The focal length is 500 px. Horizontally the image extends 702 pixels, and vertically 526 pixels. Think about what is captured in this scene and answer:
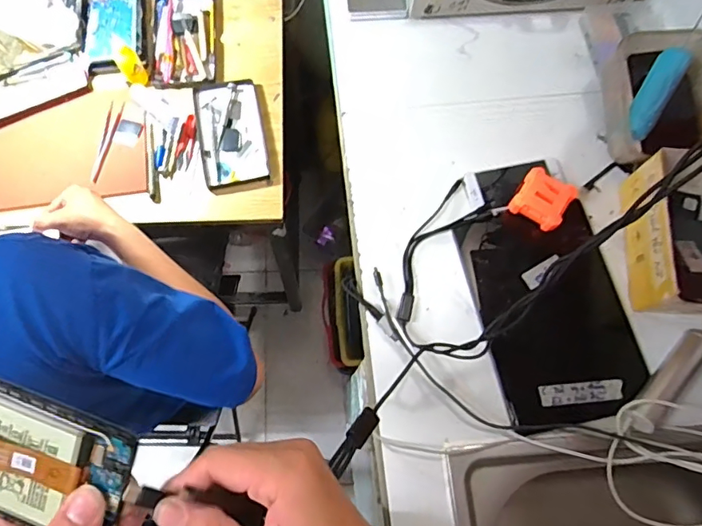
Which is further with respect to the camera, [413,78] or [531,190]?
[413,78]

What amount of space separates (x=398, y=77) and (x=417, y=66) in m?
0.032

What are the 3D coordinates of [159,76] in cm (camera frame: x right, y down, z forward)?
(-32.5, -31.6, 81.8)

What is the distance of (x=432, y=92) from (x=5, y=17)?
2.301 feet

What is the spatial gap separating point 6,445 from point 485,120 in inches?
26.92

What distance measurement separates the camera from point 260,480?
25.0 centimetres

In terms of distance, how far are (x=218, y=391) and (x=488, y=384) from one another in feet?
1.070

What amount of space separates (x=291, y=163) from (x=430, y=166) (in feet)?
2.191

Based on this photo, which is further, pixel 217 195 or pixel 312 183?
pixel 312 183

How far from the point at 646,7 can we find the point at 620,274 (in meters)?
0.396

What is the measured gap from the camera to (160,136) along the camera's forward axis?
31.21 inches

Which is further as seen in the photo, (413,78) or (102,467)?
(413,78)

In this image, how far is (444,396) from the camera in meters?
0.612

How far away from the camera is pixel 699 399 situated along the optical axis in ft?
2.005

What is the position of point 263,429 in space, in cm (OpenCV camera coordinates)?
(-23.4, 43.8, 130.3)

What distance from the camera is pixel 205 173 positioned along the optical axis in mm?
780

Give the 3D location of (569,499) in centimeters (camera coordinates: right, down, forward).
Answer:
(31.2, 33.8, 73.3)

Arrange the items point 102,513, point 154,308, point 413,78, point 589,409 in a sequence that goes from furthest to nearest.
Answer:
point 413,78, point 589,409, point 154,308, point 102,513

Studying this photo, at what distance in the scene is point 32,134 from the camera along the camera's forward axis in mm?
785

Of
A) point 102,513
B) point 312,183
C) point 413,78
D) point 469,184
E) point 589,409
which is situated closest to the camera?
point 102,513

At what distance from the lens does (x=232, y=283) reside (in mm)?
974

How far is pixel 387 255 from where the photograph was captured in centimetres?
66.5

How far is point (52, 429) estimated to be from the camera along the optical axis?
243 millimetres
